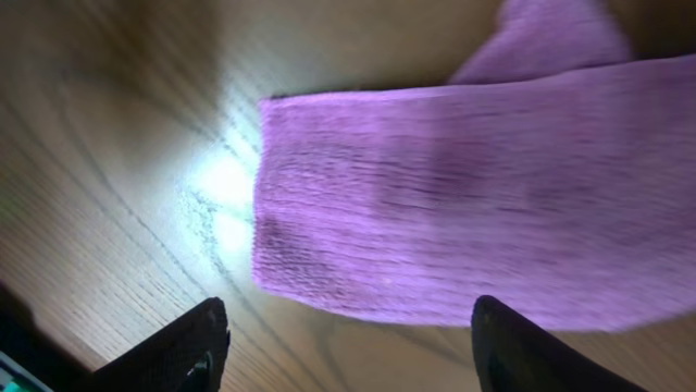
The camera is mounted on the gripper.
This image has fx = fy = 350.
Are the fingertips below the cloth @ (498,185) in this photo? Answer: Yes
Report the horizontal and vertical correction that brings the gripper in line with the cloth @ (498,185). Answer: Right 0.076 m, up 0.002 m
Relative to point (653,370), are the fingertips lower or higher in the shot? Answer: Higher
